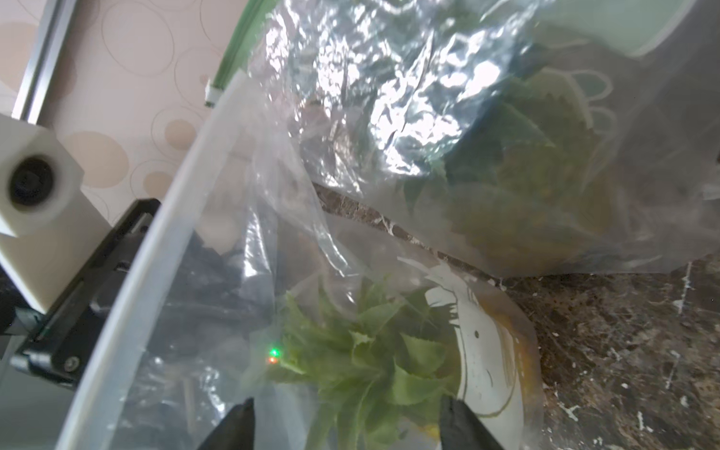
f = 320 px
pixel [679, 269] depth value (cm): 23.5
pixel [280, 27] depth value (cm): 15.7
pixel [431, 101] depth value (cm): 13.0
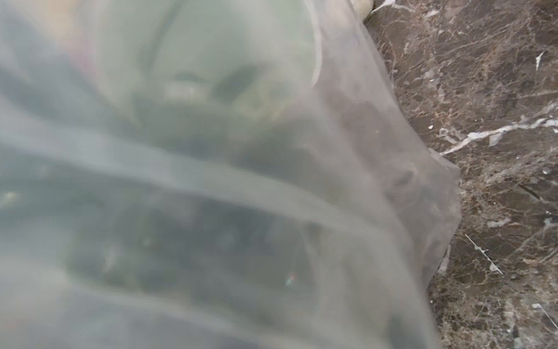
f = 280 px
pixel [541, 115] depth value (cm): 20.1
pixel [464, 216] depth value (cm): 21.3
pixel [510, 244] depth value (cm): 18.7
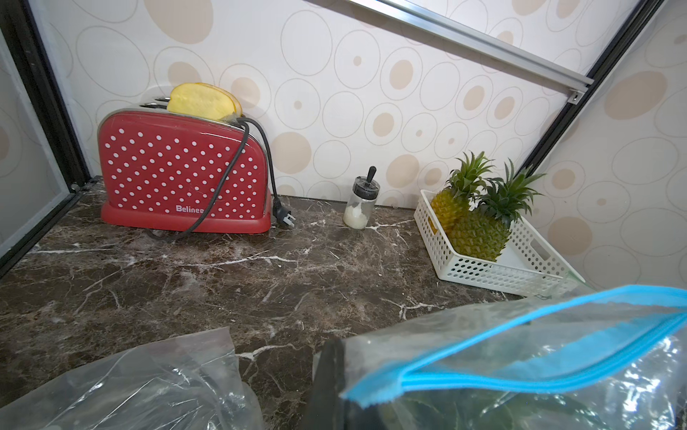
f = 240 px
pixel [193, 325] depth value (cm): 33.6
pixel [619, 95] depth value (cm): 62.1
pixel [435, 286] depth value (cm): 52.3
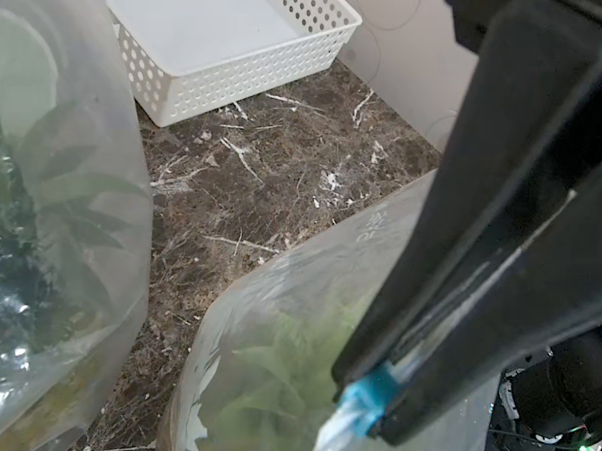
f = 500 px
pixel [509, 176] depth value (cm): 9.2
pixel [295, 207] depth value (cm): 56.4
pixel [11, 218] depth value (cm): 15.2
